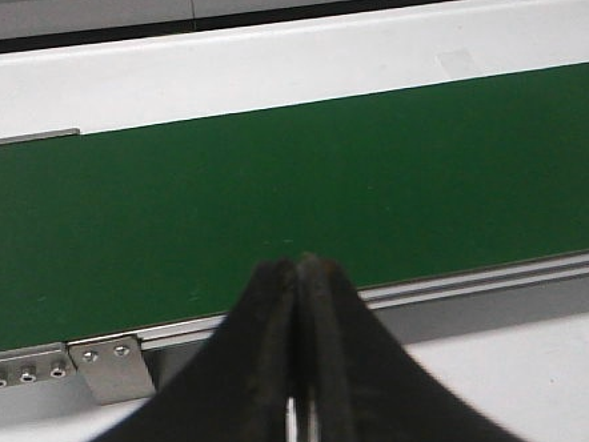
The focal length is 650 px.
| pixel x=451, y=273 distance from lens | 0.353 meters. |
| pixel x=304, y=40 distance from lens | 0.587 meters. |
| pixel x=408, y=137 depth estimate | 0.414 meters. |
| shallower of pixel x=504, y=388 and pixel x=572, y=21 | Pixel x=504, y=388. |
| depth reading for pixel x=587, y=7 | 0.604 meters. |
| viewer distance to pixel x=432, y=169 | 0.397 meters. |
